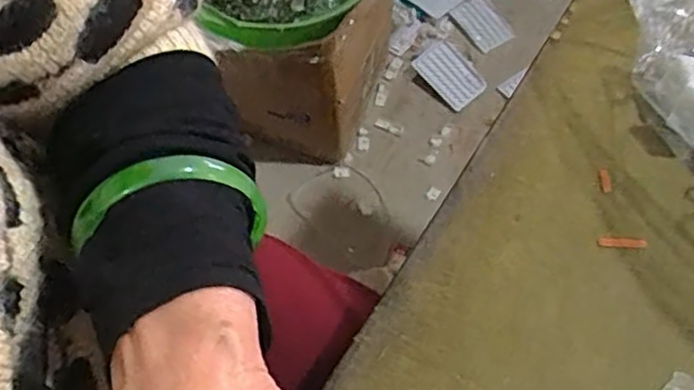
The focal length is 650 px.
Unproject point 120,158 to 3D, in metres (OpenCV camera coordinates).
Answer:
(-0.086, -0.014, 0.246)

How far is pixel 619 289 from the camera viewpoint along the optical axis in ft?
0.941

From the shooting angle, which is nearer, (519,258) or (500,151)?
(519,258)

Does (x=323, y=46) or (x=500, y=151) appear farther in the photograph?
(x=323, y=46)

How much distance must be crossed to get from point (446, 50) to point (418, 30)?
0.211 ft

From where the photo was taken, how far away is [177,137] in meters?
0.244

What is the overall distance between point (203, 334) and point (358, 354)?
3.77 inches

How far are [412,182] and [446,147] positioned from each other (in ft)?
0.341

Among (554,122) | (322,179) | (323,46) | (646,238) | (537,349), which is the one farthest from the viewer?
(322,179)

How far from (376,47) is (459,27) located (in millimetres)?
239

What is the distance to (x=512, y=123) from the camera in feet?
1.078

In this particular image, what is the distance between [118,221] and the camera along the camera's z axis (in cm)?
22.4

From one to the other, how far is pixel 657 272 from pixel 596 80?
0.366ft

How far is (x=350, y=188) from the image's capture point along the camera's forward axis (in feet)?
3.594

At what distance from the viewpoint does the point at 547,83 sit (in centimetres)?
34.4

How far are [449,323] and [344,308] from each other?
6.6cm

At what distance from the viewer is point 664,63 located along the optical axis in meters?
0.335

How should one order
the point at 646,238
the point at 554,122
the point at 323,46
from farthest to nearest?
1. the point at 323,46
2. the point at 554,122
3. the point at 646,238

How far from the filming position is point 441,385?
260 millimetres

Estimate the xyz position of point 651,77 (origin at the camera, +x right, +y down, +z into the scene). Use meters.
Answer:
(0.159, -0.061, 0.339)

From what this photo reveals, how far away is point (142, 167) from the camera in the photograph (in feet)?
0.765

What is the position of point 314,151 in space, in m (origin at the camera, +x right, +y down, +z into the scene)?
(-0.055, -0.073, 1.095)

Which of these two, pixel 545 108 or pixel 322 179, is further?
pixel 322 179
